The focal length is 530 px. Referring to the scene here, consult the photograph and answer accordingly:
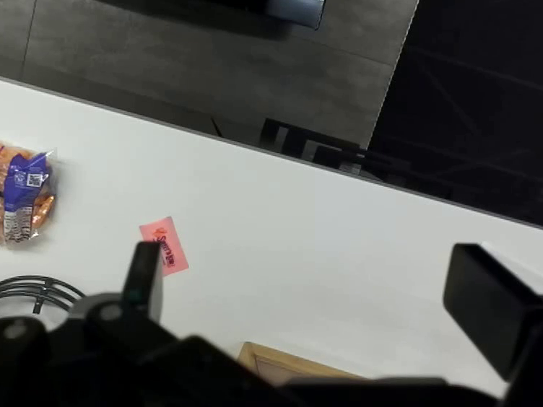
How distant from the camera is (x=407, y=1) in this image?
53.16 inches

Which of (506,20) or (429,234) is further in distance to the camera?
(506,20)

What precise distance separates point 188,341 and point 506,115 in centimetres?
149.2

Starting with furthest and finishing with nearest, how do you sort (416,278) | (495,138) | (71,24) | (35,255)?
(495,138) → (71,24) → (416,278) → (35,255)

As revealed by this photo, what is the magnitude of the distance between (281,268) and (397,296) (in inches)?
5.31

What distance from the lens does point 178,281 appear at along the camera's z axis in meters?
0.58

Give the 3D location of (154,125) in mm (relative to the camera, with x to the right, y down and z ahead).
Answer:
(-121, -81, 540)

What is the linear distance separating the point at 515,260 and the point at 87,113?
483 mm

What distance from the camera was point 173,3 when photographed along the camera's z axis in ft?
4.28

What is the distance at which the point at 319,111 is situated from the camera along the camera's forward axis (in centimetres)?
138.5

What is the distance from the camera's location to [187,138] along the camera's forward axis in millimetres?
548

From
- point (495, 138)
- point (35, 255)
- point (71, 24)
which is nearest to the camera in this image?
point (35, 255)

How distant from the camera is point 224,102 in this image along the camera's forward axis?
1358mm

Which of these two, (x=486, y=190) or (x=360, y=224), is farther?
(x=486, y=190)

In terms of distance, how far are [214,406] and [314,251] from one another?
0.51 meters

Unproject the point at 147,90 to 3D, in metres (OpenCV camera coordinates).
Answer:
(-0.319, -0.292, 1.340)

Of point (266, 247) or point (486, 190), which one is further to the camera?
point (486, 190)

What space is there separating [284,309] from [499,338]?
0.47 metres

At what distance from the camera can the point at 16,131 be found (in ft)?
1.71

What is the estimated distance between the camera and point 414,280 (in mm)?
612

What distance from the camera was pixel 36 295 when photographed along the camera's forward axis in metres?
0.55

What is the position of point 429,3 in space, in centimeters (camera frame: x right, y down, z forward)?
(37.6, -48.6, 135.7)

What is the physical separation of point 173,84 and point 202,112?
10.3 cm
